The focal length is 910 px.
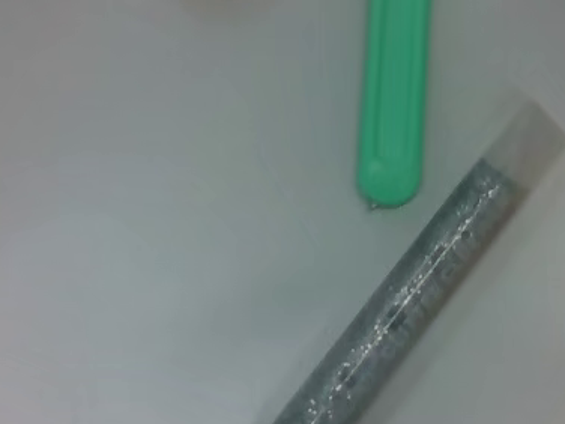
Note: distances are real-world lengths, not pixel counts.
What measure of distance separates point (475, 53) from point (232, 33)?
6.0 centimetres

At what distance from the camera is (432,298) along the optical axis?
20.0 centimetres

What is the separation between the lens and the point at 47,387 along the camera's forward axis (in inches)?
8.25

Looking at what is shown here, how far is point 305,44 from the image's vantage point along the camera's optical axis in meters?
0.223

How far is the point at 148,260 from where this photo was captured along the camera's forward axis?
8.44 inches

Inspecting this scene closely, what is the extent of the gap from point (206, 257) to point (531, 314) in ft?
0.251

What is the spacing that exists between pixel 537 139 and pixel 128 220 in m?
0.099

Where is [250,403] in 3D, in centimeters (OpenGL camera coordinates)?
(-0.7, -4.3, -20.6)

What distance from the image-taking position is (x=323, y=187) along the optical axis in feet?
0.707

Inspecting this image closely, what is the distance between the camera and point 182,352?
0.686ft

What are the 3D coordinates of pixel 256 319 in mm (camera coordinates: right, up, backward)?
(-6, -25, -210)

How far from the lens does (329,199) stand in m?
0.215

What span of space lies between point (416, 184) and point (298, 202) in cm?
2.8

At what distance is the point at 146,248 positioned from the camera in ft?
0.705

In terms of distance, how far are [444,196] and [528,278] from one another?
2.8 cm

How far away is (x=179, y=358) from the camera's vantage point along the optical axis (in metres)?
0.209

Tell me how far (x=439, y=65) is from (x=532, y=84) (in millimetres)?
23

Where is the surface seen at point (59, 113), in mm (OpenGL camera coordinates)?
(-53, 23, -223)
